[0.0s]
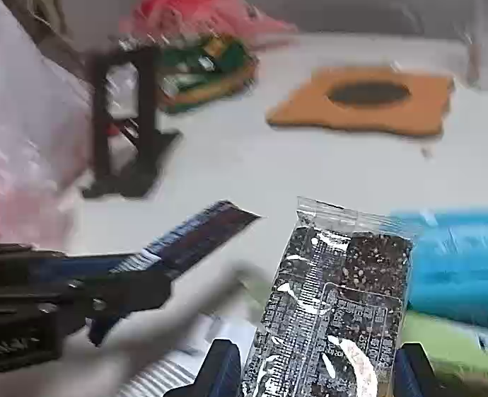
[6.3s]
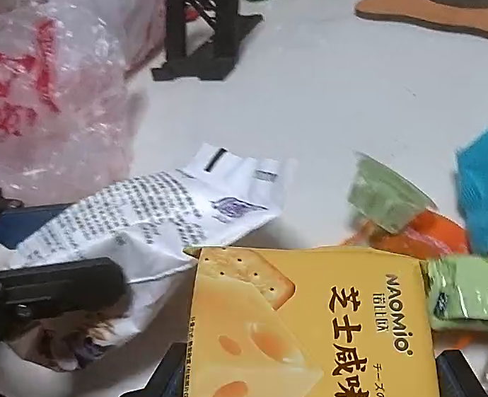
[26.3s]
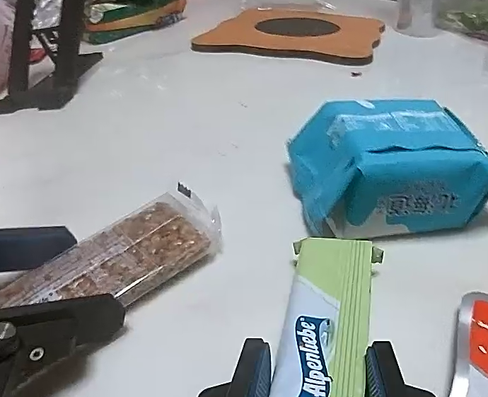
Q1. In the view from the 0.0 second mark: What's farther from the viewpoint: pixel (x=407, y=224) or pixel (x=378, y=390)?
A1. Pixel (x=407, y=224), it's more distant.

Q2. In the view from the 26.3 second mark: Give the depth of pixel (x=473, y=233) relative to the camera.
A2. Looks like 193 mm.

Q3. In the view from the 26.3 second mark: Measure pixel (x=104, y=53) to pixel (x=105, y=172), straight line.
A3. Just about 266 mm.

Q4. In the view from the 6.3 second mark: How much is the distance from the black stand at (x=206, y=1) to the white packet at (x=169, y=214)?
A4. My estimate is 276 mm.

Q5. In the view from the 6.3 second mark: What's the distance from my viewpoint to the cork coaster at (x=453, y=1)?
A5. Roughly 380 mm.

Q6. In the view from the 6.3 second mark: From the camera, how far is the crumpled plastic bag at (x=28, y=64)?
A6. Depth: 279 mm.

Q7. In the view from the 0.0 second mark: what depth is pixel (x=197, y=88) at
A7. That's 547 mm.

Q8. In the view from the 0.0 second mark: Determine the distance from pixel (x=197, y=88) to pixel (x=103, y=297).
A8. 425 mm

